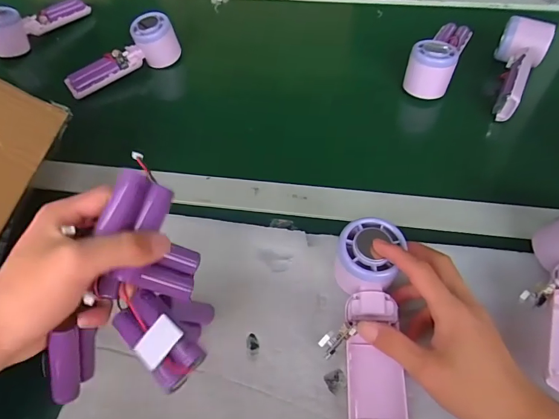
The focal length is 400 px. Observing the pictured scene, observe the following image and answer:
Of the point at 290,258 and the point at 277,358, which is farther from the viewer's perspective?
the point at 290,258

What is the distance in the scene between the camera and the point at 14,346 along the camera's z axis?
225mm

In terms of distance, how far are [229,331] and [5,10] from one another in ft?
1.89

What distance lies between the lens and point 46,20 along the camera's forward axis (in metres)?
0.63

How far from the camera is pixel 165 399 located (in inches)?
12.55

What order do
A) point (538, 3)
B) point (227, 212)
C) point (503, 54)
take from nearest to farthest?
point (227, 212)
point (503, 54)
point (538, 3)

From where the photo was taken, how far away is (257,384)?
32.6 cm

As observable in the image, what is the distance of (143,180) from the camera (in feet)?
0.87

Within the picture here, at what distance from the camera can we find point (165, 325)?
26.9cm

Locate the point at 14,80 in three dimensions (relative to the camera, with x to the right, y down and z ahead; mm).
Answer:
(-416, -203, 635)

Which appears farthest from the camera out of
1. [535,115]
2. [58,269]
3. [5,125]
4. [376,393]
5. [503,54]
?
[535,115]

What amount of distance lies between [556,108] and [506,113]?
27.9 centimetres

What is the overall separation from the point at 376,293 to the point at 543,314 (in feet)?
0.42

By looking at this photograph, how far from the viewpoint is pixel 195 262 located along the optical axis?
29.9 centimetres

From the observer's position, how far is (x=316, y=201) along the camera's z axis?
433 mm

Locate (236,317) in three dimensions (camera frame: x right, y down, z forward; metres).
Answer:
(-0.038, 0.097, 0.361)

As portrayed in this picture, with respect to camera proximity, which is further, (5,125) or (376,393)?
(5,125)

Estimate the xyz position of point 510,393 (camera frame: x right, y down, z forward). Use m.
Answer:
(0.150, 0.119, 0.262)

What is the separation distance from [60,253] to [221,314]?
0.17 m

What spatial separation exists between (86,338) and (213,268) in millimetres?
132

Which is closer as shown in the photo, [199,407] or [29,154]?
[199,407]

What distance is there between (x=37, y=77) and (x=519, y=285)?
72.3 cm

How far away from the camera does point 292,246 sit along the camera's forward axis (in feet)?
1.30
